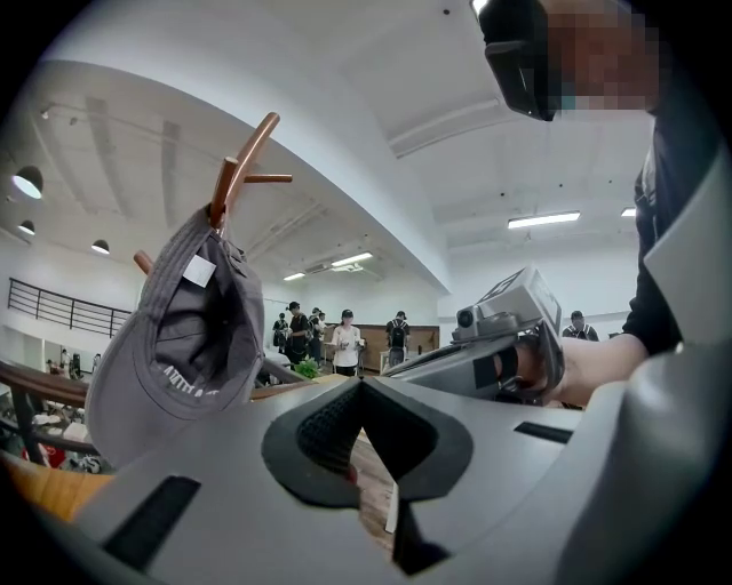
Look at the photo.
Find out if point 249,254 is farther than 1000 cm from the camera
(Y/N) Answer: N
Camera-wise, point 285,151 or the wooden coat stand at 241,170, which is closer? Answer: the wooden coat stand at 241,170
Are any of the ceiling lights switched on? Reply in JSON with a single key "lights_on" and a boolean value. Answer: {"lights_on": true}
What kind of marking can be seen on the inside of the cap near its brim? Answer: There is white lettering on the inside of the cap near its brim.
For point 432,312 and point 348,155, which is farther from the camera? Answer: point 432,312
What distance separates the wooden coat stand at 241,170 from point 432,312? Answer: about 426 cm
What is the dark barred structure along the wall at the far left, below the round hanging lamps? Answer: A black metal railing
